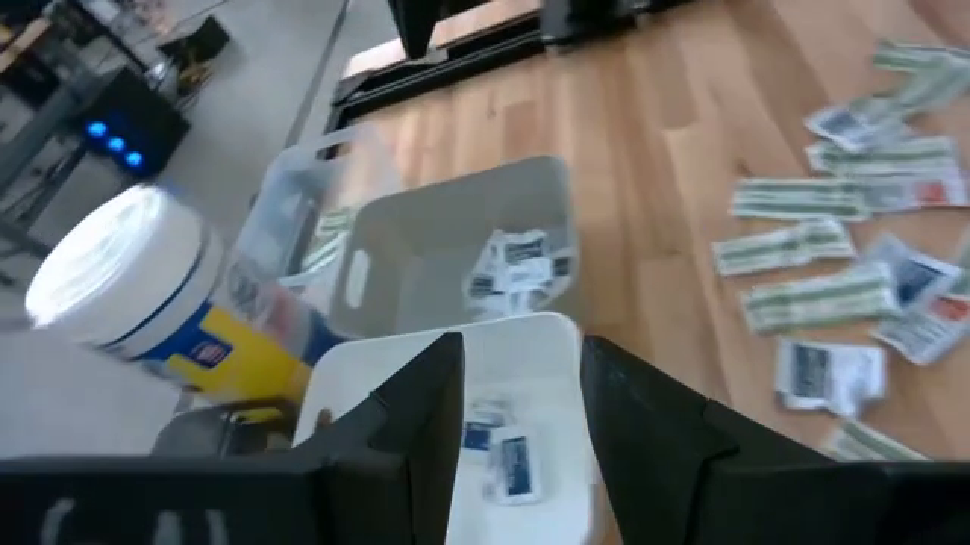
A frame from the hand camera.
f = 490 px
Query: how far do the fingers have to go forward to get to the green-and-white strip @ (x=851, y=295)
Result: 0.194 m
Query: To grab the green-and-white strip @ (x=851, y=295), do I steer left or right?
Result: right
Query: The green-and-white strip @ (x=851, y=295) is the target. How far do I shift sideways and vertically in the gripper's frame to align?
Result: 0.222 m to the right; 0.063 m down
